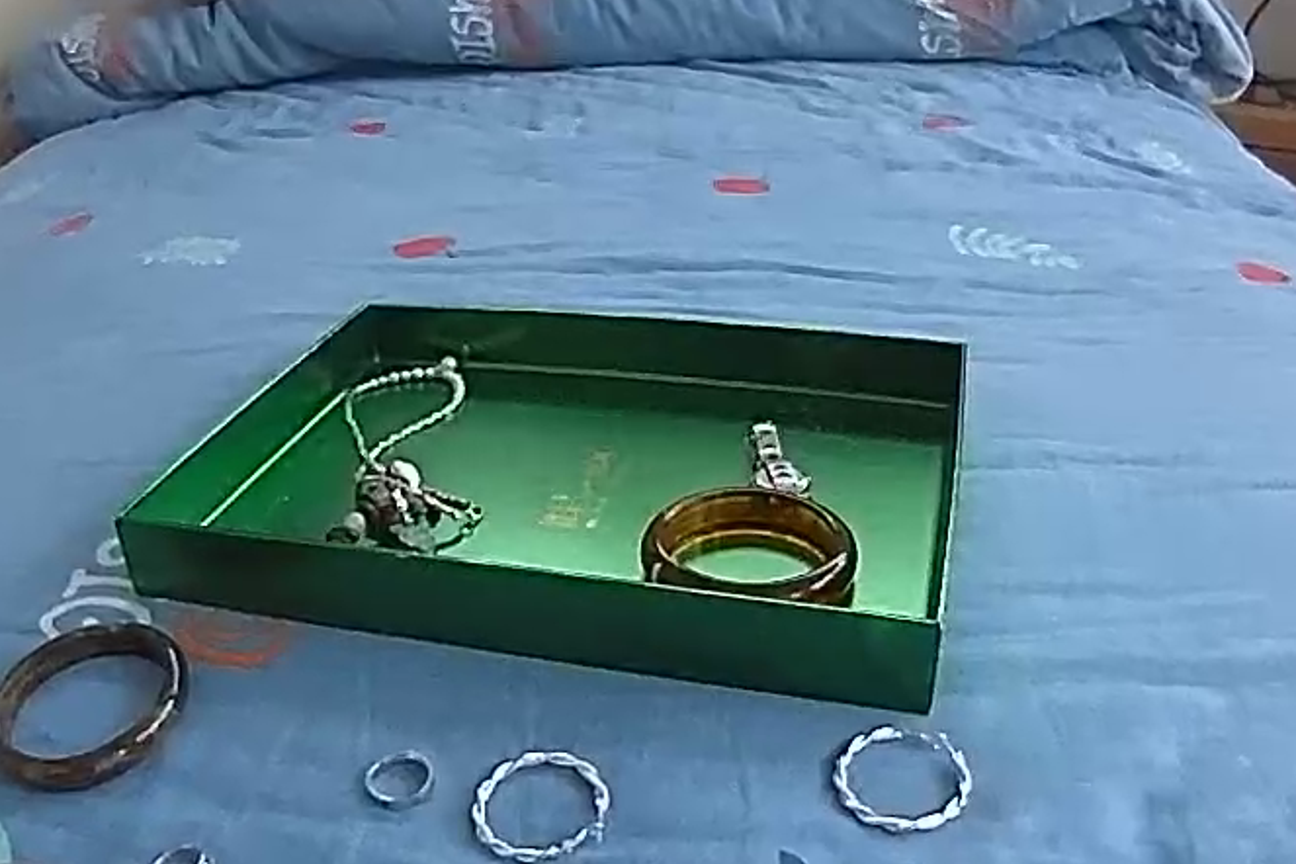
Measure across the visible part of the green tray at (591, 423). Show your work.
True size ≈ 31.0 cm
Edge pixels: (195, 448), (951, 528)
Size in the image = √((951 − 195)² + (528 − 448)²) = 760 px
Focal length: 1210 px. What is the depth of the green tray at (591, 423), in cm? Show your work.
Distance from the camera = focal length × true size ÷ size in the image = 1210 × 31.0 ÷ 760 = 49.4 cm
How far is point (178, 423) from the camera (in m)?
0.582
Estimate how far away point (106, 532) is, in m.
0.497
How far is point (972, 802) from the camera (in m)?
0.328
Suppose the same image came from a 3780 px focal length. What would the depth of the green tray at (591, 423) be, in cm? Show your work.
Distance from the camera = focal length × true size ÷ size in the image = 3780 × 31.0 ÷ 760 = 154.2 cm
